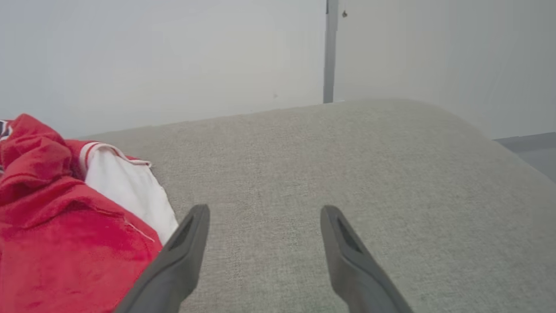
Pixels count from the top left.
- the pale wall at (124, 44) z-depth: 48 centimeters
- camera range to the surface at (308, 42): 54 centimeters
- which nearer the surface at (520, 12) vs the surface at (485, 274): the surface at (485, 274)
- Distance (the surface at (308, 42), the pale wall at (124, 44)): 33 centimeters
